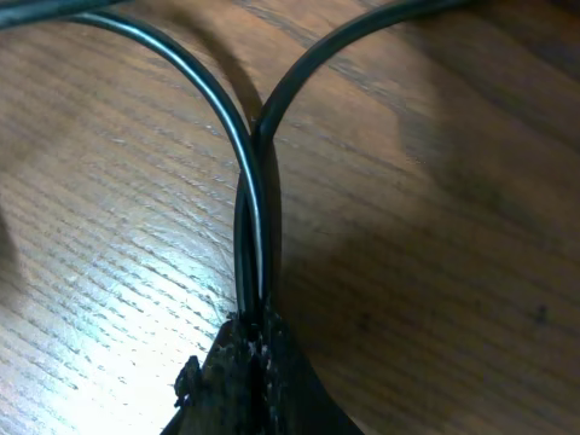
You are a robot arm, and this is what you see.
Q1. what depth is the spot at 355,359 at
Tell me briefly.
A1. It's 9.6 centimetres away.

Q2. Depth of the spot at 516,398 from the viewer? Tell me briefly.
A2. Approximately 9.5 centimetres.

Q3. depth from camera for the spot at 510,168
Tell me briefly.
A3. About 9.4 centimetres from the camera.

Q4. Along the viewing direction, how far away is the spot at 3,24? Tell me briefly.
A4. 9.4 centimetres.

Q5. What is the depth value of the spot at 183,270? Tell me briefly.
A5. 9.7 centimetres.

